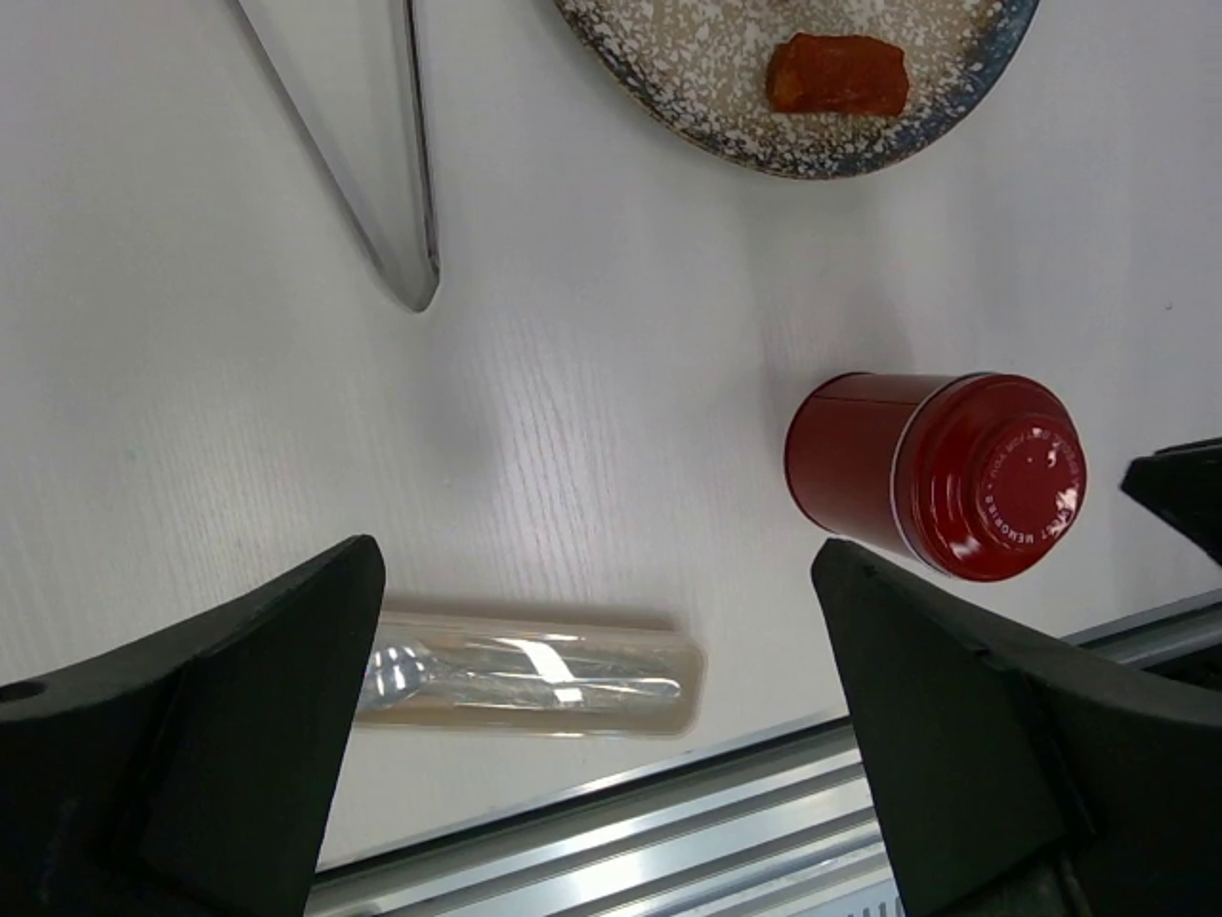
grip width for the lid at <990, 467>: 69 mm
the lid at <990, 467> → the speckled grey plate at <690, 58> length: 220 mm
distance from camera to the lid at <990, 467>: 272 mm
